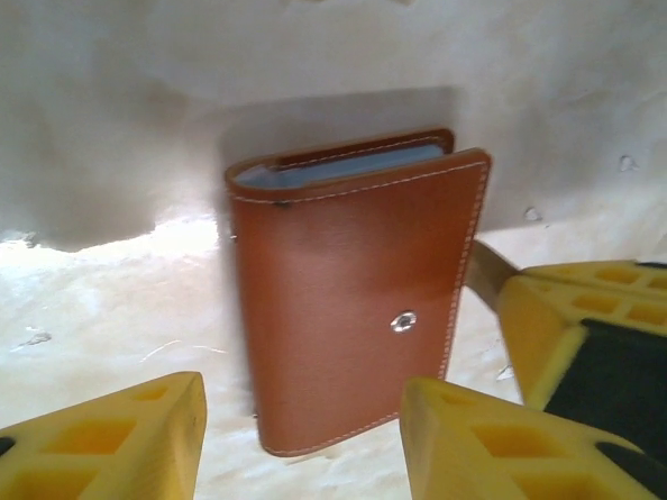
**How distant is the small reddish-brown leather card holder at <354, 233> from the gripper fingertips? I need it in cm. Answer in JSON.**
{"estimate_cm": 4.3}

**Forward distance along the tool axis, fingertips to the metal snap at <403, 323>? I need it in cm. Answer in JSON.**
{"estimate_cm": 4.5}

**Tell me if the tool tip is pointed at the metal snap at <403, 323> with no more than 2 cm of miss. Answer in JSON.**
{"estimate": false}

